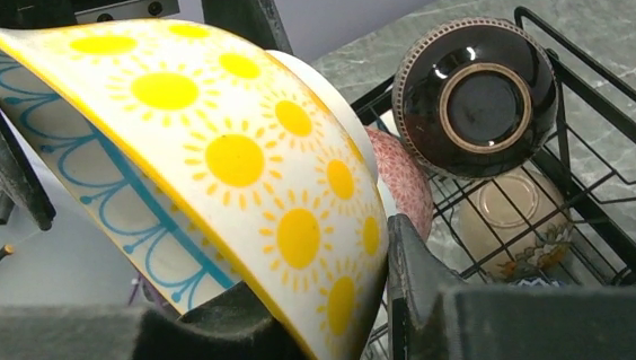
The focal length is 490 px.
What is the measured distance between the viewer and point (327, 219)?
8.8 cm

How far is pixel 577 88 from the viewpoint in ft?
0.977

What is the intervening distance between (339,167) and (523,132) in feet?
0.708

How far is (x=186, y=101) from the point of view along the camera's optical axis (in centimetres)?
8.3

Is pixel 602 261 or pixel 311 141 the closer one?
pixel 311 141

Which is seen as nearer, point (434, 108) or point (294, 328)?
point (294, 328)

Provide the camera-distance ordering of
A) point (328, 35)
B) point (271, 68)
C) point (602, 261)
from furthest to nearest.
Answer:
point (328, 35), point (602, 261), point (271, 68)

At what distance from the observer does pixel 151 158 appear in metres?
0.072

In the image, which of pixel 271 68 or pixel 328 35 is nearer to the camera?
pixel 271 68

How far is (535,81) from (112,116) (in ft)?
0.884

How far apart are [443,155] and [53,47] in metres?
0.250

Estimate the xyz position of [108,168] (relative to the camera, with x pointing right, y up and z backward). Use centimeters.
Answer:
(-6.5, 0.4, -16.2)

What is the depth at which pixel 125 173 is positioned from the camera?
165 mm

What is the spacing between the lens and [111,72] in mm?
81

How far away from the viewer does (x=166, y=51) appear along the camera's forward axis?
0.297 ft

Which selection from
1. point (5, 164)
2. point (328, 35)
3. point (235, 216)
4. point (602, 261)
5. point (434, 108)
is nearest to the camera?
point (235, 216)

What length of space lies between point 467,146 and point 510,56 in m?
0.061

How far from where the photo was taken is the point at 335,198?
0.092 metres

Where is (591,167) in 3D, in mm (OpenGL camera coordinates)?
(304, 13, -509)

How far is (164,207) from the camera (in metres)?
0.172

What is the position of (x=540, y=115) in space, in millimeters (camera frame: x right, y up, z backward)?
(137, 39, -285)

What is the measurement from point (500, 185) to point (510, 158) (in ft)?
0.576
